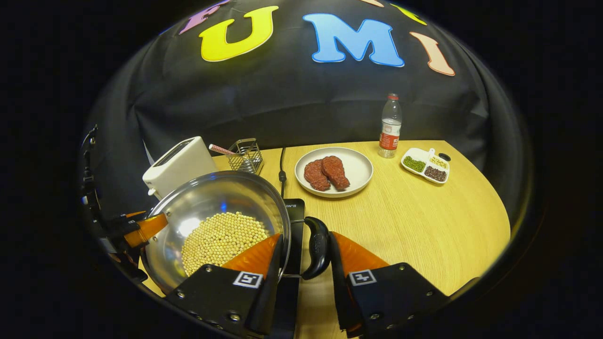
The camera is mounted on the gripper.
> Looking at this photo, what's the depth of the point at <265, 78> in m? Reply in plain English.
That's 0.396 m.
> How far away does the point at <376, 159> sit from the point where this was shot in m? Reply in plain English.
Around 0.431 m.
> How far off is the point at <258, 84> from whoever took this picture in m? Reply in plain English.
About 0.409 m from the camera.
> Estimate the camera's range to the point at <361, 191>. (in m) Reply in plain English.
I'd say 0.339 m.
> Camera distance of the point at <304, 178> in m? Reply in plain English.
Looks like 0.381 m.
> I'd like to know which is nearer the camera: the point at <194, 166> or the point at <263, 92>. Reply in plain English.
It's the point at <194, 166>.
